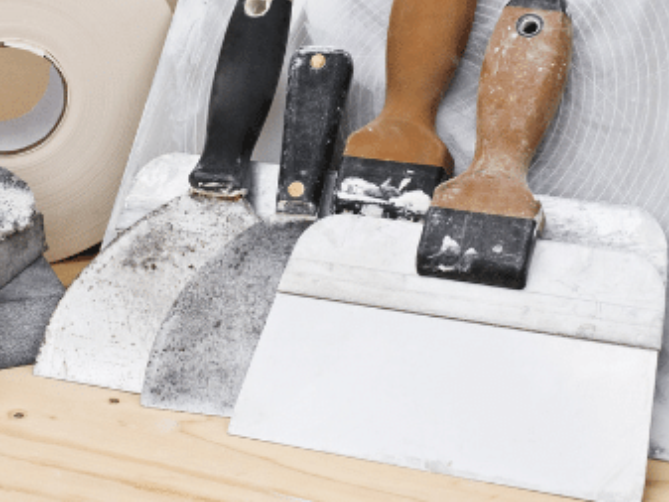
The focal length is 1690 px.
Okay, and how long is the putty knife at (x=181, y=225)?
around 194 mm
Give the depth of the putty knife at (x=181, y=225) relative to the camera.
around 766 mm
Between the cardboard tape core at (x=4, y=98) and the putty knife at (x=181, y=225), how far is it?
around 292 mm
